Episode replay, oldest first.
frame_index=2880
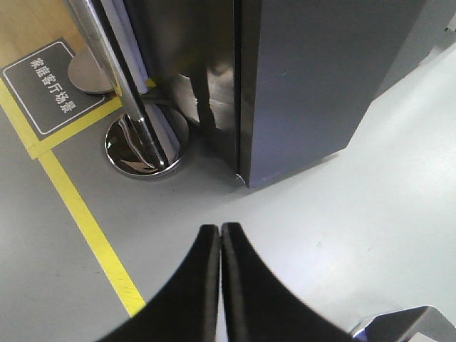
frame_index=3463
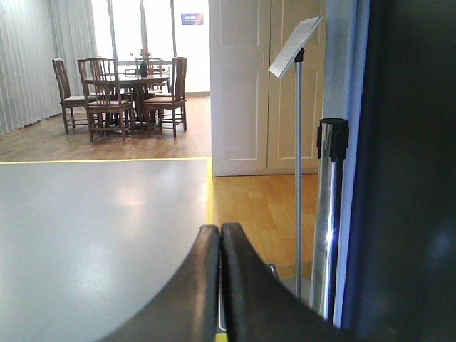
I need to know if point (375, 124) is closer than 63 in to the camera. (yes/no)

yes

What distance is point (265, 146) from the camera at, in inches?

124.4 in

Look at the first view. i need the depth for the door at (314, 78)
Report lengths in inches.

30.4 in

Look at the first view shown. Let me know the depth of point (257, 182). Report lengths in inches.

44.9 in

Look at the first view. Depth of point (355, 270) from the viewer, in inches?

41.1 in

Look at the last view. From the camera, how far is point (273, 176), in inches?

126.6 in

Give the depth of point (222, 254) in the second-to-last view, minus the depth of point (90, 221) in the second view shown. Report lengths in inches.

-92.5 in

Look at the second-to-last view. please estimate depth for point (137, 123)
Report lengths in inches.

45.3 in

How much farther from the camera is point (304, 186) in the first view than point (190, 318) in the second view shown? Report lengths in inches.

43.4 in

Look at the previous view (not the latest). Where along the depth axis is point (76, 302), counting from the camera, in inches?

42.2 in

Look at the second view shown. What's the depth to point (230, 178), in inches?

127.6 in

